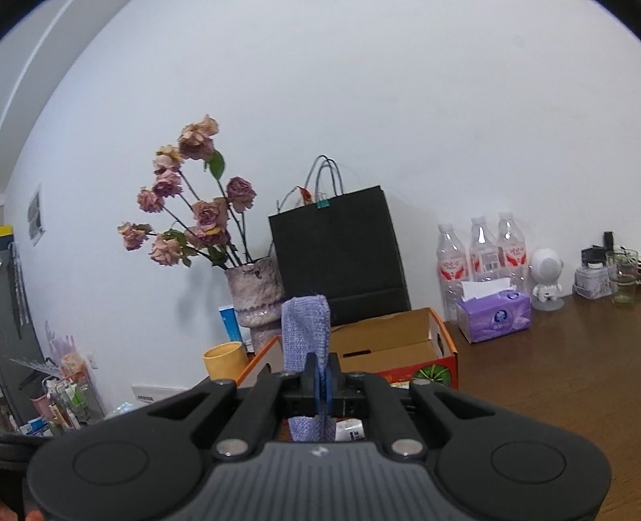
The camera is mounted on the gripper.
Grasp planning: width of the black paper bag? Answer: 249 mm
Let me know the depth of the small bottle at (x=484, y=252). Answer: 556 mm
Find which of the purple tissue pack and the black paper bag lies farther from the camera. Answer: the black paper bag
